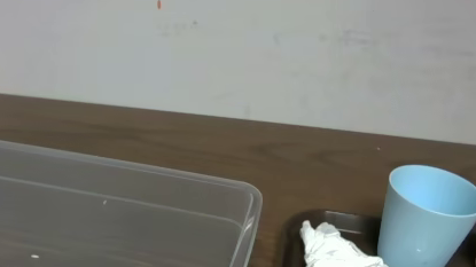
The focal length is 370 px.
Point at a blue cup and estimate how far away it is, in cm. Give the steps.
Pixel: (434, 237)
Edge pixels: (387, 194), (459, 244)
Size in the image = sqrt((459 - 387)**2 + (244 - 194)**2) = 88 px
True size ~ 6.9 cm
Distance = focal length * true size / size in the image = 370 * 6.9 / 88 = 29.0 cm
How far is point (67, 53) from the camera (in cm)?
59.4
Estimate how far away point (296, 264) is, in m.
0.342
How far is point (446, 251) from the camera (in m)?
0.302
